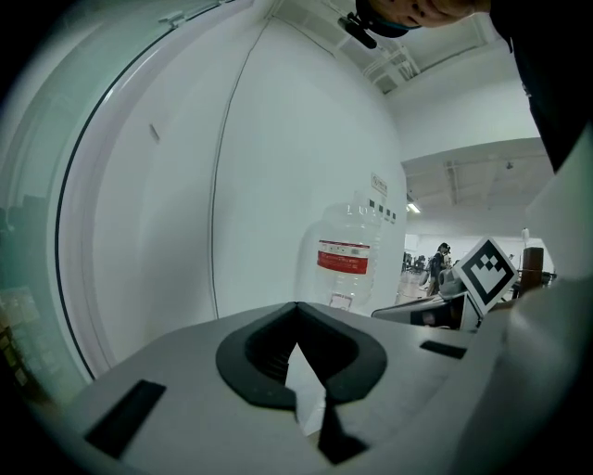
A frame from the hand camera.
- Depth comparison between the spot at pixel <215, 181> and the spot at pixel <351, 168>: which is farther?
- The spot at pixel <351, 168>, it's more distant.
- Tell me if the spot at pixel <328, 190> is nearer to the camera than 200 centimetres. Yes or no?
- Yes.
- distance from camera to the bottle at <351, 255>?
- It's 43.8 centimetres away.
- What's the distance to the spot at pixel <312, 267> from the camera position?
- Roughly 63.6 centimetres from the viewpoint.
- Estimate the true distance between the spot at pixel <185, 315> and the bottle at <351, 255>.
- About 61.0 centimetres apart.
